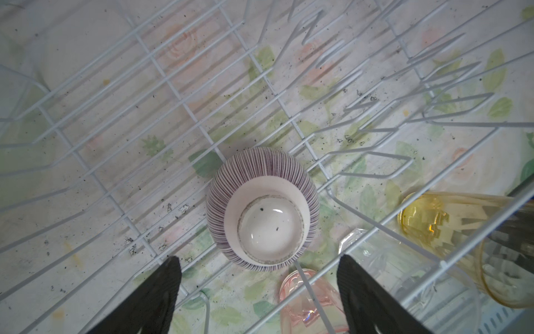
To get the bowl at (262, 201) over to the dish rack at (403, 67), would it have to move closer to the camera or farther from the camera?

Farther.

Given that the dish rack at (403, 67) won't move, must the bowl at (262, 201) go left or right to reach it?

Right.

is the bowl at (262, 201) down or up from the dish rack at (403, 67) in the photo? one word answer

Down.

